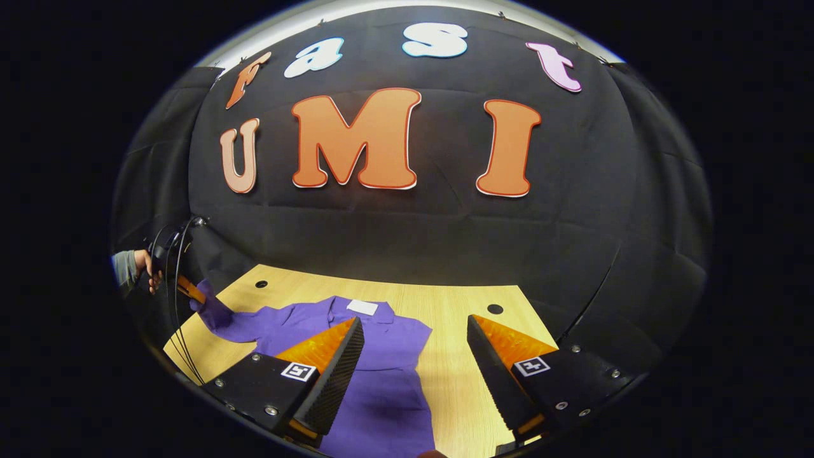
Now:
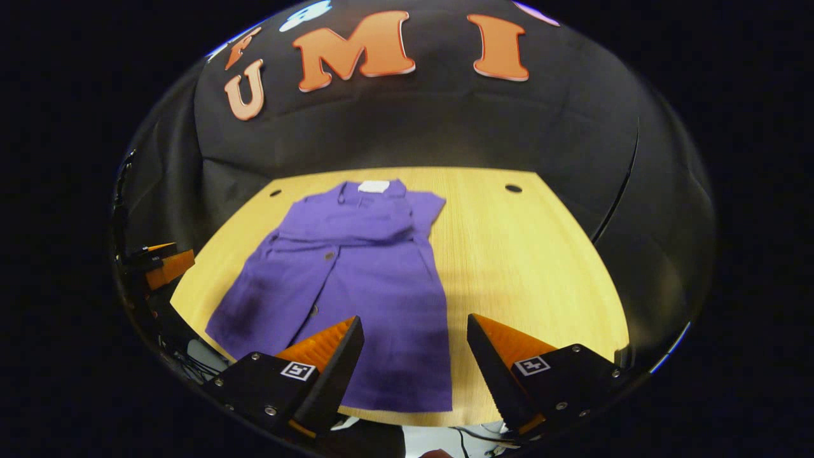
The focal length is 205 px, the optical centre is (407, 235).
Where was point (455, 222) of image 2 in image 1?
[439, 355]
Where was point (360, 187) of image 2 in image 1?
[349, 305]
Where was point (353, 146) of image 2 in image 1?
[343, 256]
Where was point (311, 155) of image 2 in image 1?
[299, 254]
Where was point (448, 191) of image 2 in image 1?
[433, 313]
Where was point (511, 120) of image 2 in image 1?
[503, 240]
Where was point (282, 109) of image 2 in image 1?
[273, 199]
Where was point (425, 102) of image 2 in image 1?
[421, 223]
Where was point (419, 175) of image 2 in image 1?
[406, 296]
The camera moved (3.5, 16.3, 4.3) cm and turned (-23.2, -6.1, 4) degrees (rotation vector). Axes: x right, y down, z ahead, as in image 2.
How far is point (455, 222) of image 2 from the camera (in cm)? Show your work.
Match in image 1: (439, 355)
Lens distortion: too large to triangulate
Depth: about 43.3 cm
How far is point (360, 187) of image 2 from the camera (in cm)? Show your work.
Match in image 1: (349, 305)
Lens distortion: too large to triangulate
Depth: about 58.5 cm
